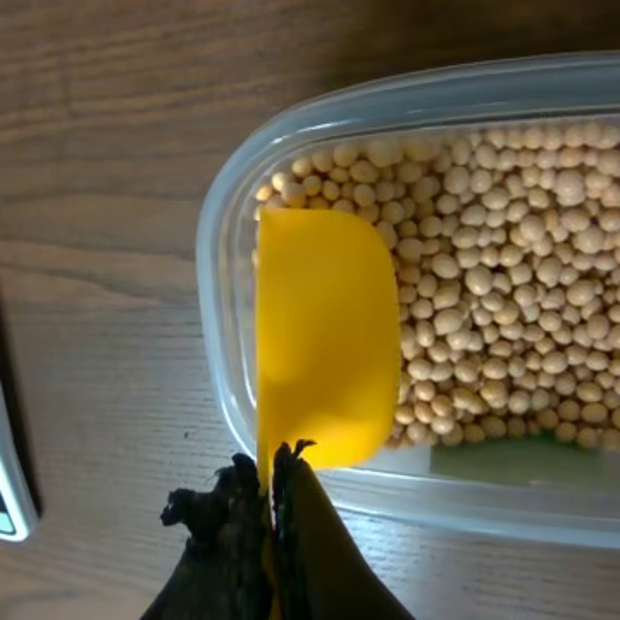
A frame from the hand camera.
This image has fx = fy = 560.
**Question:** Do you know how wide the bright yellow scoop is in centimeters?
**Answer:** 3.0 centimeters.

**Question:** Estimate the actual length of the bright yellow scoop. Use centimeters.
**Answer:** 5.4 centimeters.

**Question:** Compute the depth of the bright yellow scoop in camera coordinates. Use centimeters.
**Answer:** 11.2 centimeters.

